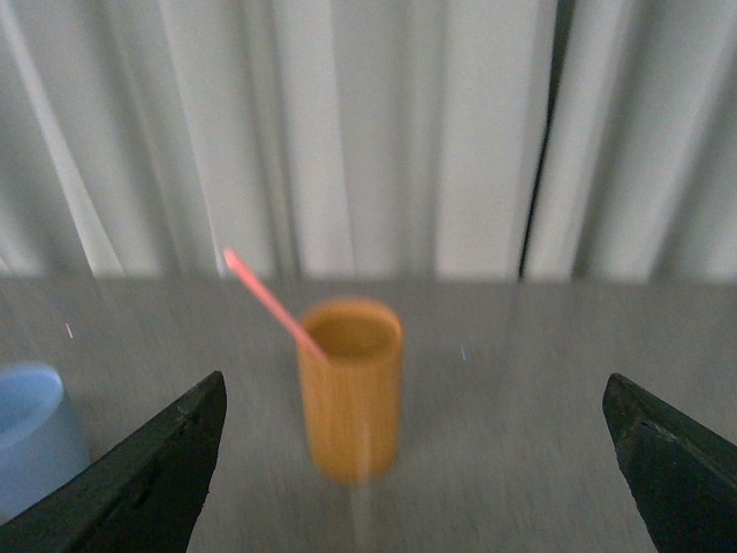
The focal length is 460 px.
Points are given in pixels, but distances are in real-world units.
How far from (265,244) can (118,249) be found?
212 mm

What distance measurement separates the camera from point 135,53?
545 millimetres

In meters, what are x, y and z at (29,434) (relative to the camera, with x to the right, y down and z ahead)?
(-0.225, 0.101, 0.300)

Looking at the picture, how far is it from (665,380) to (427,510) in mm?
299

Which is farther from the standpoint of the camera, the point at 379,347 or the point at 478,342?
the point at 478,342

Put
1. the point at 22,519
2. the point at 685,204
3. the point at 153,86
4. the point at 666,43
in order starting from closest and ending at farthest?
the point at 22,519, the point at 666,43, the point at 153,86, the point at 685,204

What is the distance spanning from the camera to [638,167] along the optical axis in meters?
0.566

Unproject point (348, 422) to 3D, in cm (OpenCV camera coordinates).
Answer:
(-1.5, 10.2, 33.4)

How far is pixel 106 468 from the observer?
7.0 centimetres

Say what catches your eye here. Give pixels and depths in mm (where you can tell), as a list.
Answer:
- leaning chopstick [274, 304]
- holder [351, 388]: 315 mm

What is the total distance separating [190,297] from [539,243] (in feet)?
1.567

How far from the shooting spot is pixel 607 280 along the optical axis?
635 mm

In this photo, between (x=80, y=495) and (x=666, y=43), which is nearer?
(x=80, y=495)

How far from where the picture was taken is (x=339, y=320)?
37.3 centimetres

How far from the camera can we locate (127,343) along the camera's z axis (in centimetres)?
53.7

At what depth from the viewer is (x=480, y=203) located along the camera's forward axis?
58.7 centimetres

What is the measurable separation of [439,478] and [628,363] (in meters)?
0.265

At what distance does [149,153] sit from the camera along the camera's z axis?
616 millimetres
